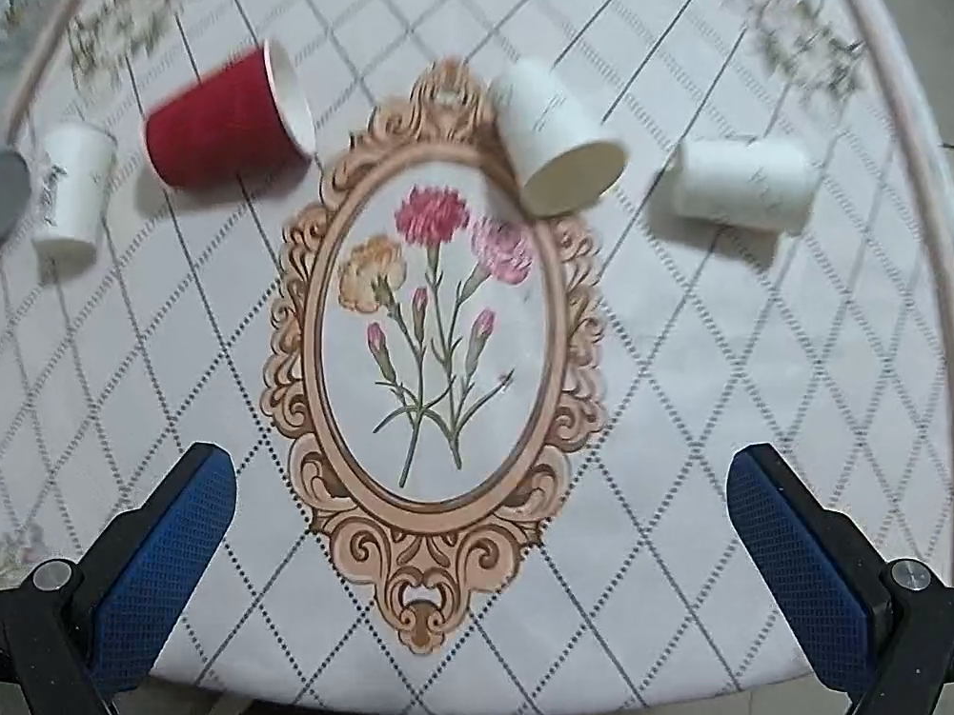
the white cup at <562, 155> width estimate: 0.059 m
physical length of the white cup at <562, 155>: 0.103 m
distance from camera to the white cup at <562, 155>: 0.338 m
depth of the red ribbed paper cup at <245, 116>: 0.339 m
